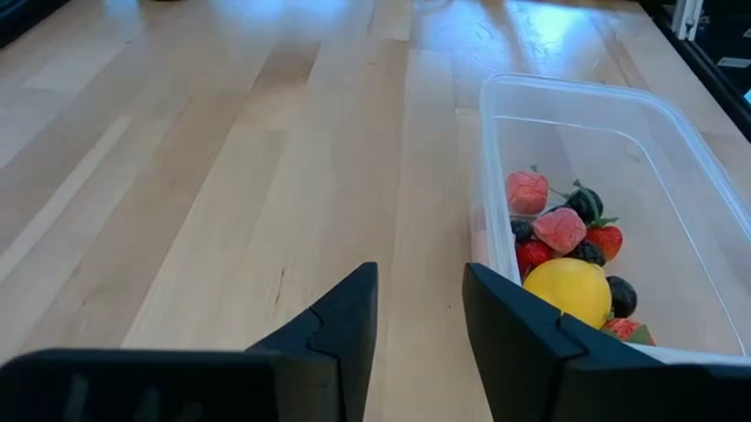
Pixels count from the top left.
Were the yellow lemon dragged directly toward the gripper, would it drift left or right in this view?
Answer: Left.
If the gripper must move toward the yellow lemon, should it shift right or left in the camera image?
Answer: Right.
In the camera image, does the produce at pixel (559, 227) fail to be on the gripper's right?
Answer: No.
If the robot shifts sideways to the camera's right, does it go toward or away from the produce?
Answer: Toward.
